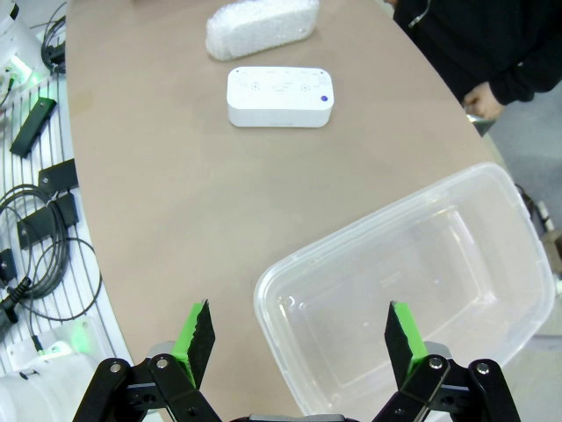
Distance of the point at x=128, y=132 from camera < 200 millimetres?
Nope.

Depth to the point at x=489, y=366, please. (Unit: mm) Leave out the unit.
80

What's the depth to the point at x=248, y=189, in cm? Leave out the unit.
39.6

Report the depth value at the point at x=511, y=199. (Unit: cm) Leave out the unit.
31.4

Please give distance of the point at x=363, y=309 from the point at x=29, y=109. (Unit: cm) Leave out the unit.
82.3

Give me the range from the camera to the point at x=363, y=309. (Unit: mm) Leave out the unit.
367

